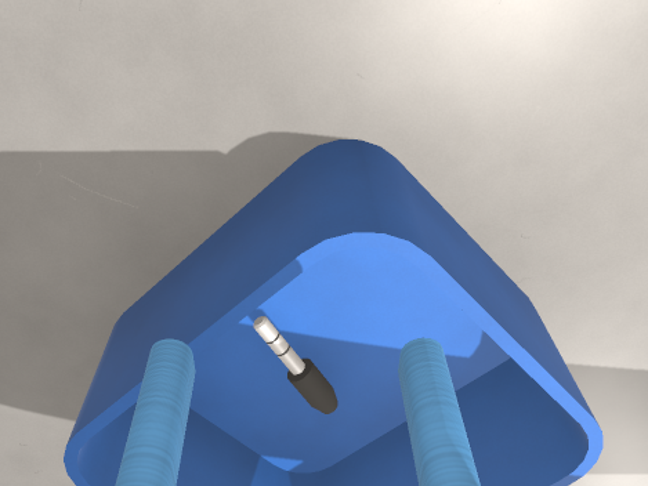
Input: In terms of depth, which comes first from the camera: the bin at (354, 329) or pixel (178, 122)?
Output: pixel (178, 122)
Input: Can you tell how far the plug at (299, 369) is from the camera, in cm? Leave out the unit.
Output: 24.2
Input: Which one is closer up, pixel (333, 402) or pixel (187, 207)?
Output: pixel (187, 207)
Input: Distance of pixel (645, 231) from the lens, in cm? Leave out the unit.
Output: 22.8
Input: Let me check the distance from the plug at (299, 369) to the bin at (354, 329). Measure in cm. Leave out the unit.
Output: 2.7
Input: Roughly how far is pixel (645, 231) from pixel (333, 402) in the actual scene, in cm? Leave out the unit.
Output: 13.5
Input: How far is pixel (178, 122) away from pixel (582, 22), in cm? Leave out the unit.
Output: 12.9
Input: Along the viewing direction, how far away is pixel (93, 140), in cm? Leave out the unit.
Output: 20.0
